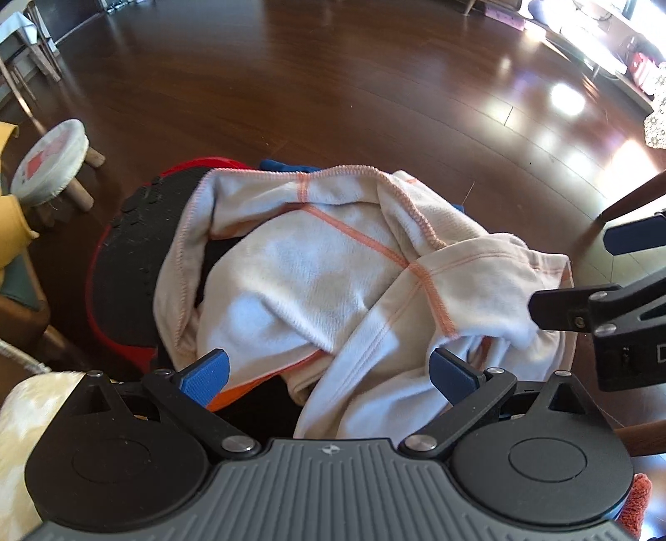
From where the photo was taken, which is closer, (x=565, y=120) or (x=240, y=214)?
(x=240, y=214)

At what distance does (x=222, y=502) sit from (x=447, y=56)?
1.384 metres

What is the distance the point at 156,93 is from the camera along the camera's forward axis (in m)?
0.943

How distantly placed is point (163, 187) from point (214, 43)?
3.489 feet

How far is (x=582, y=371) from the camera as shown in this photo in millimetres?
514

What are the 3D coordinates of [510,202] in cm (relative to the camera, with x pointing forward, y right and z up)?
(68.2, 45.8, 19.3)

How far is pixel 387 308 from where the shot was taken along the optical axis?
236 mm

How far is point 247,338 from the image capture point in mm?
250

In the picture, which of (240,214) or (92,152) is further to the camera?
(92,152)

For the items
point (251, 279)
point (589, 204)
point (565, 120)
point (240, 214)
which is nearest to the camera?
point (251, 279)

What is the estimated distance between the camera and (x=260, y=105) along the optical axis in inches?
33.37

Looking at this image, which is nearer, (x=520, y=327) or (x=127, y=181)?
(x=520, y=327)

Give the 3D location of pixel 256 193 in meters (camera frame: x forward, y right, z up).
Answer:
(0.304, -0.075, 0.086)

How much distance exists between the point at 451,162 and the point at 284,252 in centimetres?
64.8

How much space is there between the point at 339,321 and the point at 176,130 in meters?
0.924

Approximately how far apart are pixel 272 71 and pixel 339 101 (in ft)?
1.060

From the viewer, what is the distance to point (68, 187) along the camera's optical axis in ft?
2.075

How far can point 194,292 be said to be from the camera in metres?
0.322

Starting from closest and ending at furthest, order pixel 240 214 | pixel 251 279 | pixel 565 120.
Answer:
1. pixel 251 279
2. pixel 240 214
3. pixel 565 120

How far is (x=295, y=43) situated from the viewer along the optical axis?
1.005 m

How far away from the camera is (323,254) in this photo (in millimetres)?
272

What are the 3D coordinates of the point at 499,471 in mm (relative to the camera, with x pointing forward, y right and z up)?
(49, 36, -40)

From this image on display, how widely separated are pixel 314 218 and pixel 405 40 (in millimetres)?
1222
